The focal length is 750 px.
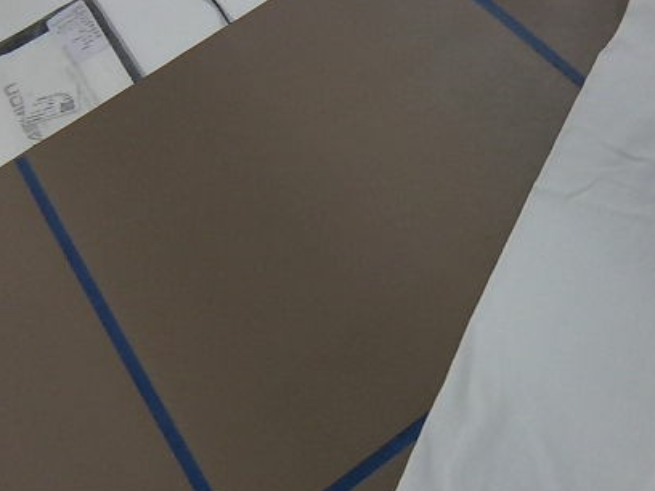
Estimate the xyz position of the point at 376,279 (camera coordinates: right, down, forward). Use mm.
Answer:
(35, 25, 538)

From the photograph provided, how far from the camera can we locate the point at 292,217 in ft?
1.889

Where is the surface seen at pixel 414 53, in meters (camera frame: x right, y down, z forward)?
(0.074, -0.162, 0.630)

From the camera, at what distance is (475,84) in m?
0.604

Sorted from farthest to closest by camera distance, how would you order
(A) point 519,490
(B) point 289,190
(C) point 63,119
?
(C) point 63,119
(B) point 289,190
(A) point 519,490

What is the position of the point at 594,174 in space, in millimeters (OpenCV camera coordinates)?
(197, -53, 545)

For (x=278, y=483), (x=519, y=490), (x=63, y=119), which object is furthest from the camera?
(x=63, y=119)

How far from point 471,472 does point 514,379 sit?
0.067 meters

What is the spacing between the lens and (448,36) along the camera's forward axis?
2.076 feet

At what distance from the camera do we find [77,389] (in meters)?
0.541

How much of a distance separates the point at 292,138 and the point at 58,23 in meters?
0.449

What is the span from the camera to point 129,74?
82.5cm

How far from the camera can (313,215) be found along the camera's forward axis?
573 millimetres

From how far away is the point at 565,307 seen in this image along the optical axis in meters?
0.501

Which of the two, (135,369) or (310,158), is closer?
(135,369)

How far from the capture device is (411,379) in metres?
0.498

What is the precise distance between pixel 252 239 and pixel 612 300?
26.4 cm

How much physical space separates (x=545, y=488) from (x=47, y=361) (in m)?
0.360

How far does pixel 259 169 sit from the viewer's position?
604mm

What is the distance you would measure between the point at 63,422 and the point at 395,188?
294 millimetres

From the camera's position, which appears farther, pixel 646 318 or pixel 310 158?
pixel 310 158

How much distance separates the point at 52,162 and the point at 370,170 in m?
0.275
